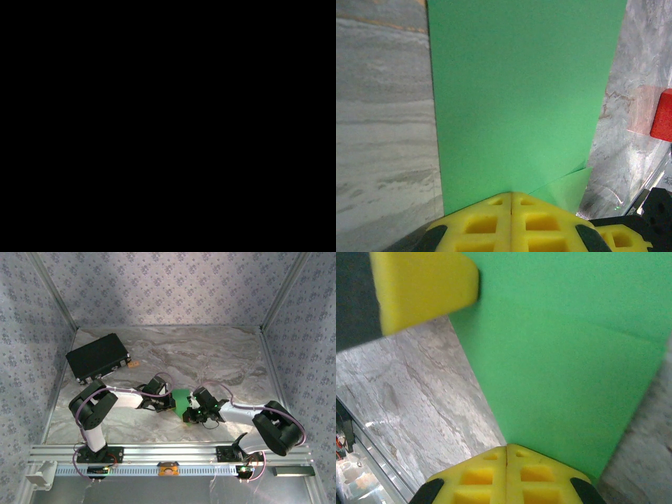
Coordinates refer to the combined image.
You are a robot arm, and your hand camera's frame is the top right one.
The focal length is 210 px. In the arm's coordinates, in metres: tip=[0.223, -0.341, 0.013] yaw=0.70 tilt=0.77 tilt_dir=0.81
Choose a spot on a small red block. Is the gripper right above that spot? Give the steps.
Small red block: pixel (662, 115)
Spot straight below the gripper: (507, 202)
Offset right in the image: about 0.255 m
Offset up in the image: about -0.016 m, after correcting for the viewing angle (in raw pixels, the point is above the landing spot)
Image right, in the arm's axes = (cos(yaw), sin(yaw)) = (cos(0.70), sin(0.70)) = (0.765, 0.644)
Image up, in the arm's axes = (-sin(yaw), cos(yaw)) = (-0.644, 0.765)
Move = offset right * image right + offset up * image up = 0.255 * (0.765, 0.644) + (-0.016) * (-0.644, 0.765) = (0.205, 0.152) m
Target = tip + move = (0.223, -0.341) + (0.205, 0.152) = (0.428, -0.189) m
Length of the move = sqrt(0.205^2 + 0.152^2) = 0.255 m
Lined up (within 0.02 m)? 0.255 >= 0.02, so no
